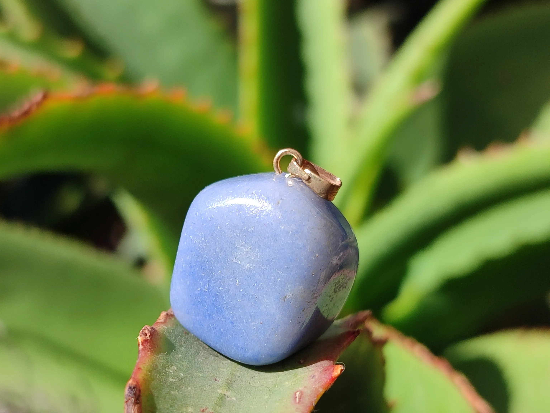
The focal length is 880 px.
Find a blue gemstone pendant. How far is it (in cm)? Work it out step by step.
Location: (264, 262)
Edge pixels: (217, 350), (318, 167)
Span in pixels = √((318 − 217)² + (350 − 167)²) = 209 px
Actual span ≈ 2.5 cm
Distance from the camera = focal length × actual span ÷ span in pixels = 880 × 2.5 ÷ 209 = 10.5 cm
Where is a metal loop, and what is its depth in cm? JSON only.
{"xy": [309, 174], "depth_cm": 10.4}
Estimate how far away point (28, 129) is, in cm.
12.9
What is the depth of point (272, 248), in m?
0.101
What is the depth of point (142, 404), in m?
0.096
